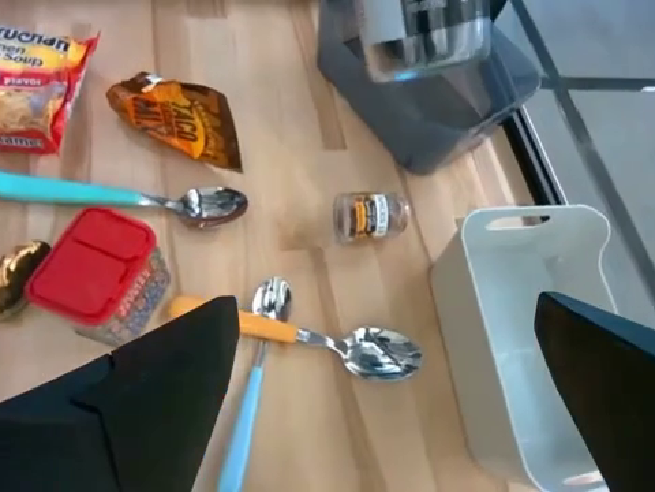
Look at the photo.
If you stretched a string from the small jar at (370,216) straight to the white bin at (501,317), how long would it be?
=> Roughly 14.9 cm.
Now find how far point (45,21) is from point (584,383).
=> Roughly 51.5 cm.
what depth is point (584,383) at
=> Roughly 8.6 cm.
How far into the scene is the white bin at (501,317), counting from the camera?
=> Roughly 38.2 cm.
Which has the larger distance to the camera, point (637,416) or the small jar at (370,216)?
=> The small jar at (370,216).
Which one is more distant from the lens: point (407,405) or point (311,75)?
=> Point (311,75).
